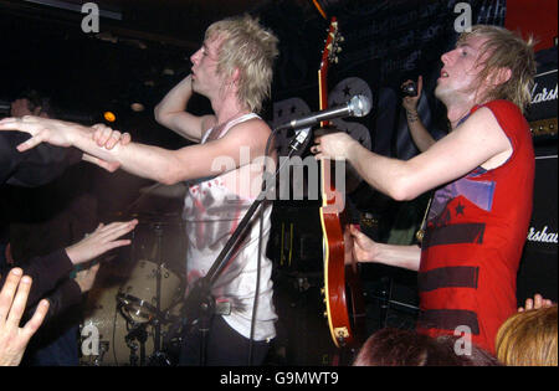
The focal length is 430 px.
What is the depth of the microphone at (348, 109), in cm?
140.7
